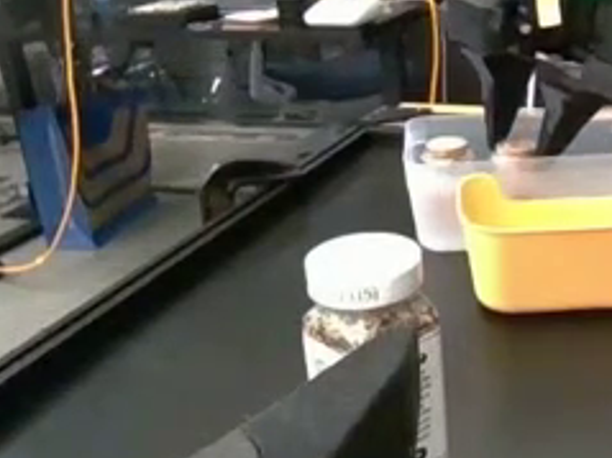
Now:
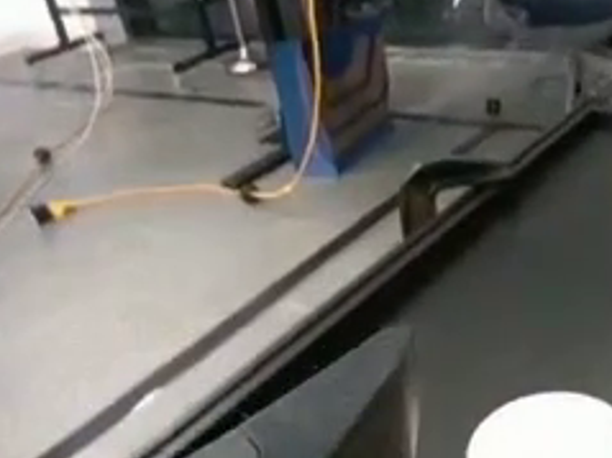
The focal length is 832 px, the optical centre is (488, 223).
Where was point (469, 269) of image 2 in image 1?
[270, 242]
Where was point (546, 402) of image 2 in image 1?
[358, 235]
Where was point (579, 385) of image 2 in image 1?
hidden
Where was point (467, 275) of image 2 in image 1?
[268, 245]
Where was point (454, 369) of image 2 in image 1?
[265, 306]
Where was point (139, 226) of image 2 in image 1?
out of view
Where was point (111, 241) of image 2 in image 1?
out of view
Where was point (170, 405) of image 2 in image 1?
out of view
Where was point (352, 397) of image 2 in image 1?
on the gripper
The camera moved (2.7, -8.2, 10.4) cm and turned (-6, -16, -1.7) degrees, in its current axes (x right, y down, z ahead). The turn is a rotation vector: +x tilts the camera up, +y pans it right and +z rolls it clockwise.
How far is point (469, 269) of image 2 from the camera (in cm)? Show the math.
In image 1: (270, 242)
Lens distortion: small
Without the rotation = (270, 242) rotated by (6, 16, 1.7) degrees = (508, 152)
Shift in y = 152 − 269 = -117 px
Pixels from centre = 152 − 223 = -71 px
Depth = (focal length × move down − pixels from centre × move ahead) / shift = (832 × (-8.2) − (-71) × 10.4) / (-117) = (-6822.4 − (-738.4)) / (-117) = -6084 / (-117) = 52.0 cm
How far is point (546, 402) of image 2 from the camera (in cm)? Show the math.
In image 1: (358, 235)
Lens distortion: small
Without the rotation = (358, 235) rotated by (6, 16, 1.7) degrees = (593, 147)
Shift in y = 147 − 402 = -255 px
Pixels from centre = 147 − 223 = -76 px
Depth = (focal length × move down − pixels from centre × move ahead) / shift = (832 × (-8.2) − (-76) × 10.4) / (-255) = (-6822.4 − (-790.4)) / (-255) = -6032 / (-255) = 23.7 cm
